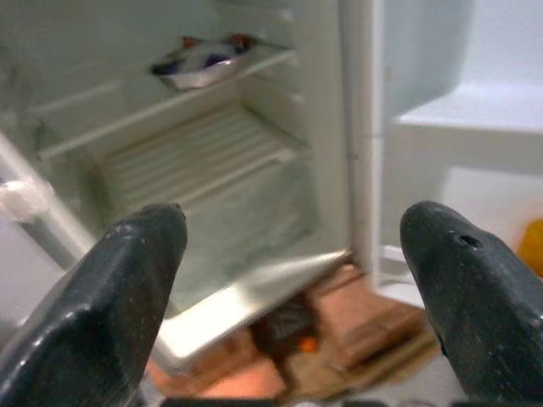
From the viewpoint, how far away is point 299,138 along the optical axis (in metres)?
0.625

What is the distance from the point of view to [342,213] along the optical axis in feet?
2.126

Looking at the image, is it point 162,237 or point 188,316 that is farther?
point 188,316

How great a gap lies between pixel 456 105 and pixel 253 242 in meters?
0.444

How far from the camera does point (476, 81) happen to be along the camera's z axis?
361 millimetres

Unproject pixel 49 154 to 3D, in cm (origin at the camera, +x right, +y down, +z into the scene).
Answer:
(-27.1, -5.8, 41.7)

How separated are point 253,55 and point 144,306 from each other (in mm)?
465

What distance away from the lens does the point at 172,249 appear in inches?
3.54

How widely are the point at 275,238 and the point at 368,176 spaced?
343 mm

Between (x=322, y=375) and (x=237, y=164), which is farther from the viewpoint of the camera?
(x=322, y=375)

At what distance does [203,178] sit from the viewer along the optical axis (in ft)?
1.913

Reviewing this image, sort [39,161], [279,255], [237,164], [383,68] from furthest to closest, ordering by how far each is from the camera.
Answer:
[279,255] → [237,164] → [39,161] → [383,68]

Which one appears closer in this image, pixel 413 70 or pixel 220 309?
pixel 413 70

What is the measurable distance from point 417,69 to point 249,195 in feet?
1.122

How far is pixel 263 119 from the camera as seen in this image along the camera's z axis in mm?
704

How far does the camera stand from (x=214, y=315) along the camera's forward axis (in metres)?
0.670

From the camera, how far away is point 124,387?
69mm

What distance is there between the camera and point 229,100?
2.573 ft

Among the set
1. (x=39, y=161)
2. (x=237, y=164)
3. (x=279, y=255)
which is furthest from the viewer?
(x=279, y=255)

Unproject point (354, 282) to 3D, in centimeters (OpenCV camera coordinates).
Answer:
(17.7, 17.3, 73.5)

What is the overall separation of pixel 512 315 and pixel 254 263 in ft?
2.229

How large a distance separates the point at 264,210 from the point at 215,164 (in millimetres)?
130

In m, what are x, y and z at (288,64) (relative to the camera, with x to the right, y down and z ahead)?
(0.025, -0.213, 0.532)
